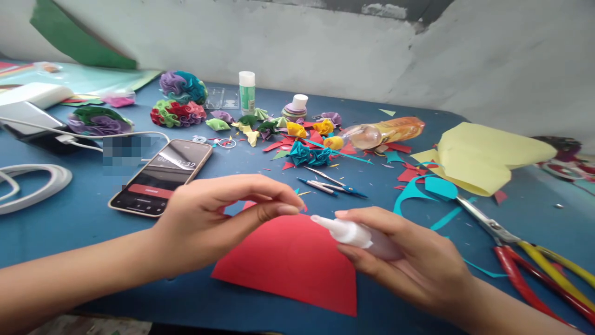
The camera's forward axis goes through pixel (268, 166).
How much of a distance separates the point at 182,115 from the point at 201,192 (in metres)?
0.288

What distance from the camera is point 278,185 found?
93mm

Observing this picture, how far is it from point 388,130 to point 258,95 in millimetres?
347

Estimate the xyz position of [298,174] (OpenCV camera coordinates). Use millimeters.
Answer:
(50, 19, 248)

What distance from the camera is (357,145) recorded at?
0.303 metres

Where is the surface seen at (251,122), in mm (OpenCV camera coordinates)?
(-35, -119, 302)

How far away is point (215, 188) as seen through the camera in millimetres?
85

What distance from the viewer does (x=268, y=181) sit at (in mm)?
92

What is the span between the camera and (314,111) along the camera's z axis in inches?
15.22

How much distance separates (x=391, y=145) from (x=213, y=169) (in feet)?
1.191

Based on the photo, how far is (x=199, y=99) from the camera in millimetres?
316

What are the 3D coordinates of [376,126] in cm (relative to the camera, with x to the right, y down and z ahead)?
(19.0, -9.3, 25.9)

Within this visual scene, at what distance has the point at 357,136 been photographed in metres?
0.331

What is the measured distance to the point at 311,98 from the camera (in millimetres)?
435

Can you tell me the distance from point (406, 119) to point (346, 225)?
0.323 meters

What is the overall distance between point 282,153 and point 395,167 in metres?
0.218

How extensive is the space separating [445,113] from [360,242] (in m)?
0.631

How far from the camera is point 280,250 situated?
16.8cm
